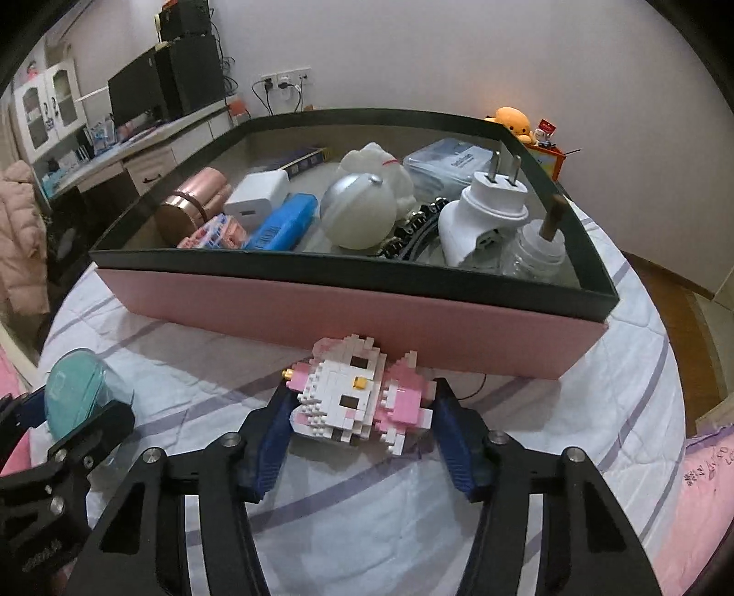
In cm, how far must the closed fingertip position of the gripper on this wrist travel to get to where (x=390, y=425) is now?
3.4

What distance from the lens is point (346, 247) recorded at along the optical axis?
15.7cm

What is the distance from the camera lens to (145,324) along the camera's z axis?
147mm

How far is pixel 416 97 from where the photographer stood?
2.988ft

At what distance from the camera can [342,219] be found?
14.3cm

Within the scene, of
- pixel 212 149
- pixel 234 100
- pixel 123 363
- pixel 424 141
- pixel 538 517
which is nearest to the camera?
pixel 538 517

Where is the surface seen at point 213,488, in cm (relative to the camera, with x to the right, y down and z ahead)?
(-3.8, 4.5, 5.6)

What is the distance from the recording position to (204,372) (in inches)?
5.01

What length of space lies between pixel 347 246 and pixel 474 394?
102 millimetres

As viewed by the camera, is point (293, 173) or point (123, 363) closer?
point (123, 363)

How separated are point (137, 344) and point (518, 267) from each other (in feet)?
0.699

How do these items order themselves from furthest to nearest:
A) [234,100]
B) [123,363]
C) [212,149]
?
1. [234,100]
2. [212,149]
3. [123,363]

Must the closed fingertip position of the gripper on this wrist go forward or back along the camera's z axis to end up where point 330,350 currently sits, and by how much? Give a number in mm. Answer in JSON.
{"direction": "back", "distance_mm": 22}

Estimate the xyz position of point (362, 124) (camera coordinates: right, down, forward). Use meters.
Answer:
(0.001, -0.191, 0.240)

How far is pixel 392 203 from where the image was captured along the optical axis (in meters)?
0.145

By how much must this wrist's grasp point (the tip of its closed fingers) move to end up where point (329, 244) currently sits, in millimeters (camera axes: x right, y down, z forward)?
(-21, -81, 48)

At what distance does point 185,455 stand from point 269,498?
41mm

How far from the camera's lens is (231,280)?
10.4 cm

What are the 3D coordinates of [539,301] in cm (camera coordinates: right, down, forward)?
(6.0, -0.4, 8.2)

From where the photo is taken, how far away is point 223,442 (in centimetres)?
7.3

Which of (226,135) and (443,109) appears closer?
(226,135)

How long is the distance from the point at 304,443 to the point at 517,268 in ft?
0.371

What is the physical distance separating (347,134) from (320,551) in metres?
0.324

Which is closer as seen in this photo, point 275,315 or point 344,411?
point 344,411

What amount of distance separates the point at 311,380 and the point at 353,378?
0.64 inches

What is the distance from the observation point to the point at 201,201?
0.559 ft

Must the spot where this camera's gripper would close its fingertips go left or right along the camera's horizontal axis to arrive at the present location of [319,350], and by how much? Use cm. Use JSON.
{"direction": "left", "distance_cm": 1.8}
